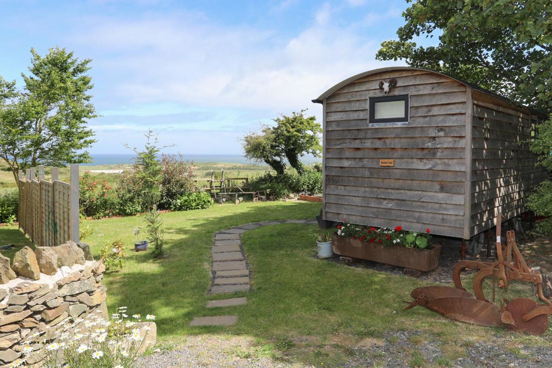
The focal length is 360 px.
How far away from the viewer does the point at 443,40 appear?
8890 mm

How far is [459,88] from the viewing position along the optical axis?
678cm

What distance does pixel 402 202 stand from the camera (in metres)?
7.75

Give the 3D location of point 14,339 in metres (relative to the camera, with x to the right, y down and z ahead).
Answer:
(-2.66, 1.58, 3.93)

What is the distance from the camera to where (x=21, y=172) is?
583 inches

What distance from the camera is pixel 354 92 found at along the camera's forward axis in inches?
327

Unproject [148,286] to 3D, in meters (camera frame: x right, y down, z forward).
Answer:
(-2.41, 1.95, 7.15)

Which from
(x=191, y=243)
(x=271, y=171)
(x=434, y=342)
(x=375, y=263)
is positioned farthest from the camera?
(x=271, y=171)

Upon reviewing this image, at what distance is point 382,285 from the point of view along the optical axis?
6700mm

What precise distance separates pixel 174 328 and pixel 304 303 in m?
2.05

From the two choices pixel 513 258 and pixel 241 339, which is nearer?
pixel 241 339

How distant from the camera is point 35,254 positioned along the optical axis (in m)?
4.36

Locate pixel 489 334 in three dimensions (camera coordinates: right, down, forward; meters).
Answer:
(2.77, 1.94, 4.60)

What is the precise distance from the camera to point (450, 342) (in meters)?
4.42

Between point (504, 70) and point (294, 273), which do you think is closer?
point (294, 273)

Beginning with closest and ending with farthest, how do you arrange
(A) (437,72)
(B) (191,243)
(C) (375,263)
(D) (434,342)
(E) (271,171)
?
(D) (434,342) < (A) (437,72) < (C) (375,263) < (B) (191,243) < (E) (271,171)

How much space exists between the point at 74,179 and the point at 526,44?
1227cm

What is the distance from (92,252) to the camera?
31.4ft

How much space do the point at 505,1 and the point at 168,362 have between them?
8571mm

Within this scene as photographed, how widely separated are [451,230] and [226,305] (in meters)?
4.58

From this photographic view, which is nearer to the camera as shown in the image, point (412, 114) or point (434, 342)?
point (434, 342)

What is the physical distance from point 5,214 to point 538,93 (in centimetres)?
1769

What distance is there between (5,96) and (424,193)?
56.7 feet
